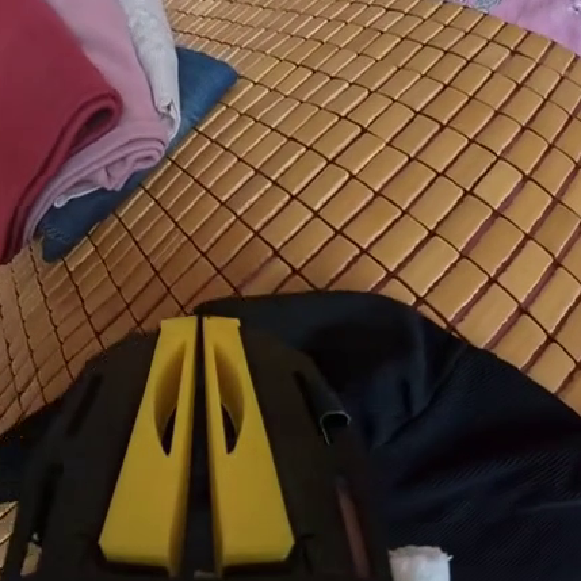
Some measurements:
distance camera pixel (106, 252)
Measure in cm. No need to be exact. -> Around 30 centimeters.
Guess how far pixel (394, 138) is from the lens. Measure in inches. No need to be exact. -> I'd estimate 10 inches.
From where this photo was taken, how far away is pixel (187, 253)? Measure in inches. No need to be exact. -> It's roughly 11 inches from the lens.
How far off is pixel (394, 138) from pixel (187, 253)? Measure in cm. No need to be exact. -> They're about 17 centimeters apart.
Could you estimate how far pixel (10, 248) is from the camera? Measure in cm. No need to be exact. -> Estimated at 29 centimeters.
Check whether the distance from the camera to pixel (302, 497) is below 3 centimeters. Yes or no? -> no
